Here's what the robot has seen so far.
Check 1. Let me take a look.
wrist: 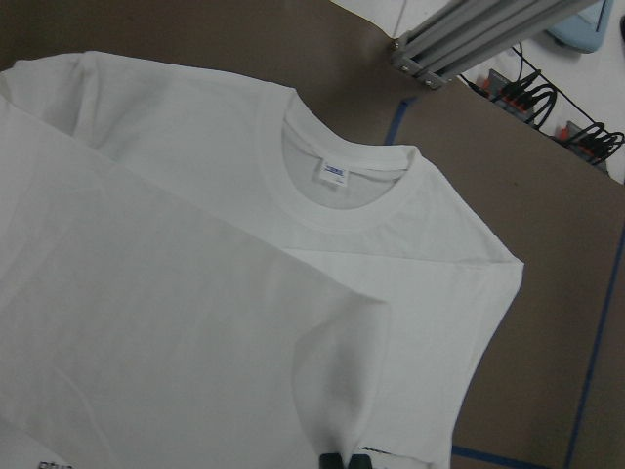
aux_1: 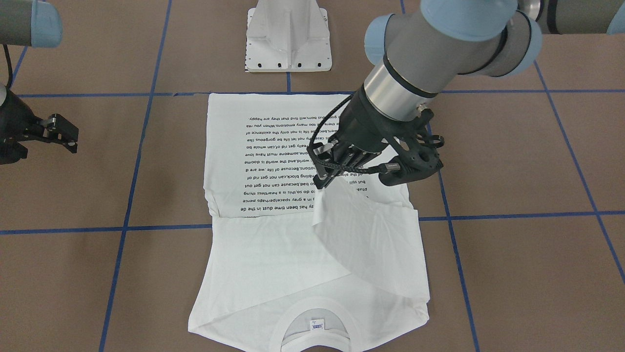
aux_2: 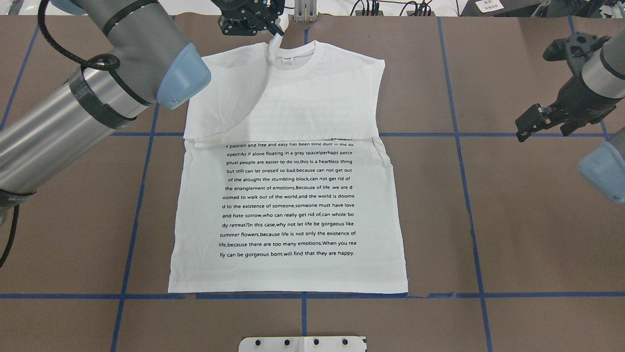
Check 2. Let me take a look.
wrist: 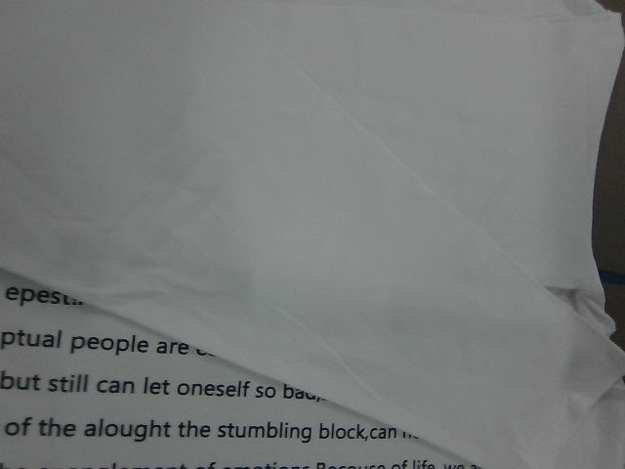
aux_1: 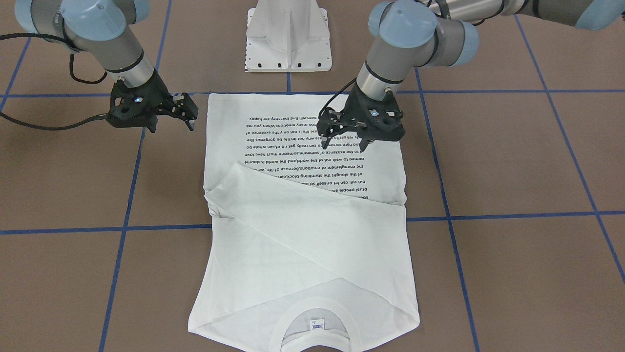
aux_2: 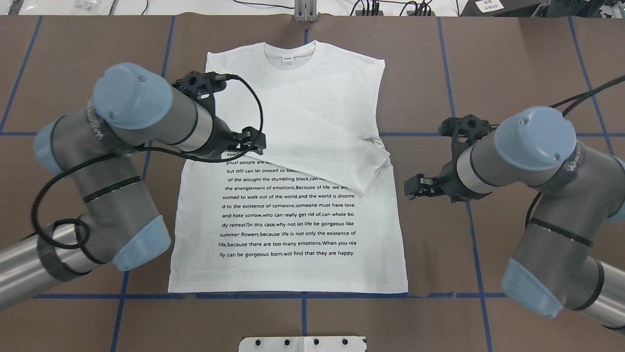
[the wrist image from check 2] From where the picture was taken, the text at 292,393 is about 27 centimeters away.
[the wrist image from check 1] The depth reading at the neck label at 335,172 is 46 centimeters.
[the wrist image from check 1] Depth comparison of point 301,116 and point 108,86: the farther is point 301,116.
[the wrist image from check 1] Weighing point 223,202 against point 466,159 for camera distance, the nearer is point 223,202.
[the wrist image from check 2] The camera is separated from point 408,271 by 30 centimeters.
